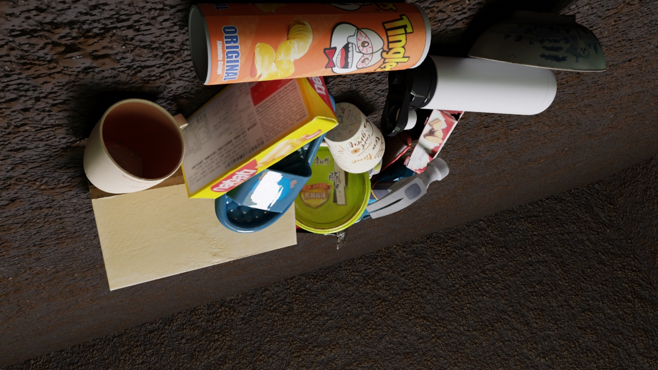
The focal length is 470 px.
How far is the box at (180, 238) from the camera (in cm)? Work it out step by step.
Edge pixels: (100, 245), (292, 206)
Actual span across the line of sight ≈ 26.3 cm
Apparent span = √((292 − 100)² + (245 − 206)²) = 196 px
Depth = focal length × actual span / apparent span = 470 × 26.3 / 196 = 63.1 cm
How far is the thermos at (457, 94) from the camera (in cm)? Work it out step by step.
Edge pixels: (385, 100), (554, 74)
Actual span across the line of sight ≈ 21.8 cm
Apparent span = √((554 − 385)² + (100 − 74)²) = 171 px
Depth = focal length × actual span / apparent span = 470 × 21.8 / 171 = 59.9 cm
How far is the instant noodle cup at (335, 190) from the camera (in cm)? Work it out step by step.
Edge pixels: (330, 152), (297, 226)
Actual span across the line of sight ≈ 13.4 cm
Apparent span = √((330 − 297)² + (226 − 152)²) = 81 px
Depth = focal length × actual span / apparent span = 470 × 13.4 / 81 = 77.8 cm
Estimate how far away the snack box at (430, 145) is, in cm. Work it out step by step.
Edge pixels: (449, 110), (412, 170)
Actual span across the line of sight ≈ 11.6 cm
Apparent span = √((449 − 412)² + (170 − 110)²) = 70 px
Depth = focal length × actual span / apparent span = 470 × 11.6 / 70 = 77.9 cm
